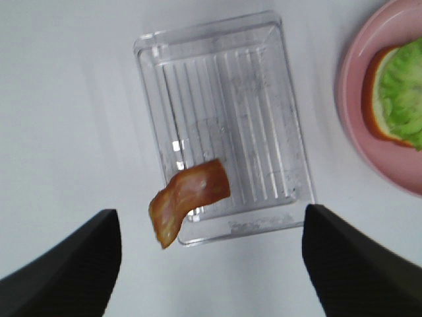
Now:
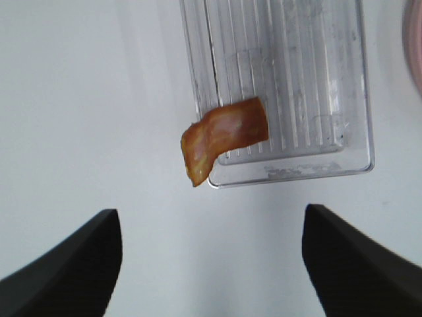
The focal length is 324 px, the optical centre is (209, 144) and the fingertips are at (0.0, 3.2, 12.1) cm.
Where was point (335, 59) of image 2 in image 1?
[280, 124]
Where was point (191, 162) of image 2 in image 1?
[159, 226]
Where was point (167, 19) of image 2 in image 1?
[133, 95]
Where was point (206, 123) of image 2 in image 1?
[172, 188]
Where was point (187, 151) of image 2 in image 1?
[155, 217]
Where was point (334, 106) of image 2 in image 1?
[284, 163]
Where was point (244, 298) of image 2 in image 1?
out of view
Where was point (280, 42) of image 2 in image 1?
[233, 112]
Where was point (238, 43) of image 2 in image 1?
[197, 114]
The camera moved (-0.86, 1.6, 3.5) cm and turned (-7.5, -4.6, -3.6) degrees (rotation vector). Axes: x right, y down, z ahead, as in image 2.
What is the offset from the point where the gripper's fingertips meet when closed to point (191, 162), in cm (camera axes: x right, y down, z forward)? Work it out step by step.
Same point in image 1: (159, 226)
Lens distortion: small
Corrected for the turn = (159, 226) rotated by (7.5, 4.6, 3.6) degrees = (183, 179)
Shift in y = 179 - 162 = 17 px
Pixels from centre = 179 - 144 = 35 px
Depth = (focal length × move down - pixels from centre × move ahead) / shift = (324 × 1.6 - 35 × 3.5) / 17 = (518.4 - 122.5) / 17 = 395.9 / 17 = 23.3 cm
Right of the camera = (x - centre x) × depth / focal length = (191 - 209) × 23.3 / 324 = -1.3 cm
Down from the camera = (y - centre y) × depth / focal length = (162 - 144) × 23.3 / 324 = 1.3 cm
Offset = (right, down, depth) - fingertips = (-1.3, 1.3, 23.3) - (0.0, 3.2, 12.1) = (-1.3, -1.9, 11.2) cm
If I closed now, would that point be between the fingertips? no
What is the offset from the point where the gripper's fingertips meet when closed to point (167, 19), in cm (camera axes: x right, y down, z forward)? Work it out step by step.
Same point in image 1: (133, 95)
Lens distortion: small
Corrected for the turn = (133, 95) rotated by (7.5, 4.6, 3.6) degrees = (163, 48)
Shift in y = 48 - 19 = 29 px
Pixels from centre = 48 - 144 = -96 px
Depth = (focal length × move down - pixels from centre × move ahead) / shift = (324 × 1.6 - (-96) × 3.5) / 29 = (518.4 - (-336)) / 29 = 854.4 / 29 = 29.5 cm
Right of the camera = (x - centre x) × depth / focal length = (167 - 209) × 29.5 / 324 = -3.8 cm
Down from the camera = (y - centre y) × depth / focal length = (19 - 144) × 29.5 / 324 = -11.4 cm
Offset = (right, down, depth) - fingertips = (-3.8, -11.4, 29.5) - (0.0, 3.2, 12.1) = (-3.8, -14.6, 17.4) cm
If I closed now, would that point be between the fingertips? no
